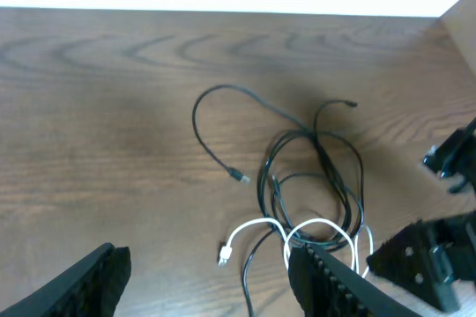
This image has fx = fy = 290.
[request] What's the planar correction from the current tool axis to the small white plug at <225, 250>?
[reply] Right by 20 millimeters / down by 227 millimeters
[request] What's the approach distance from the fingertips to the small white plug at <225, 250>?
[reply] 241 millimeters
